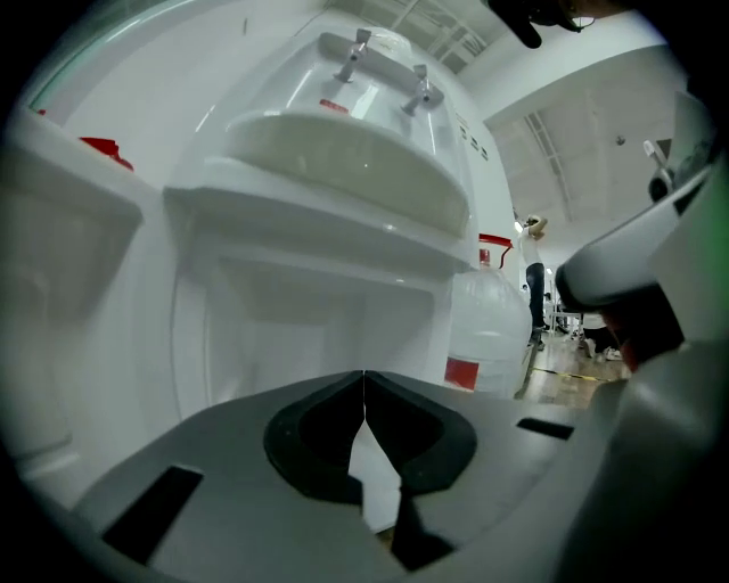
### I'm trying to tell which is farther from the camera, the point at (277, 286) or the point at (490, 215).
the point at (490, 215)

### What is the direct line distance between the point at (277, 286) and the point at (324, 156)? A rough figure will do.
9 in

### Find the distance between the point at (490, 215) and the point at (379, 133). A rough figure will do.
40 in

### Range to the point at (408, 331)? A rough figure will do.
9 in

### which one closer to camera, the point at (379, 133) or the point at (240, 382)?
the point at (379, 133)

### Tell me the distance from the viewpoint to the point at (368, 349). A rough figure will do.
12 in

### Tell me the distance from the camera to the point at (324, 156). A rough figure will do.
3 in

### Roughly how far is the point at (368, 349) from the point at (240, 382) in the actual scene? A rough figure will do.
9 in

